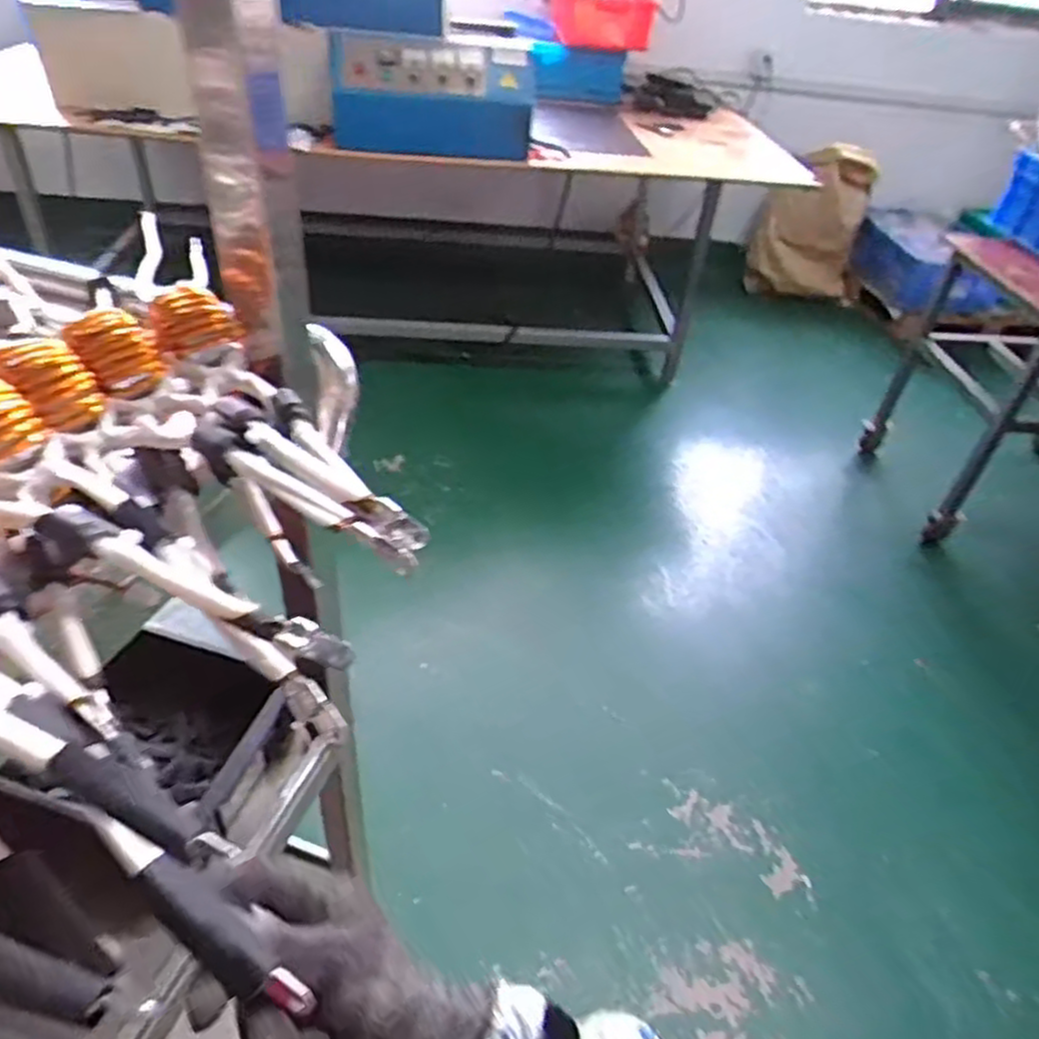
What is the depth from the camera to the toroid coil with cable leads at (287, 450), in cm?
43.1
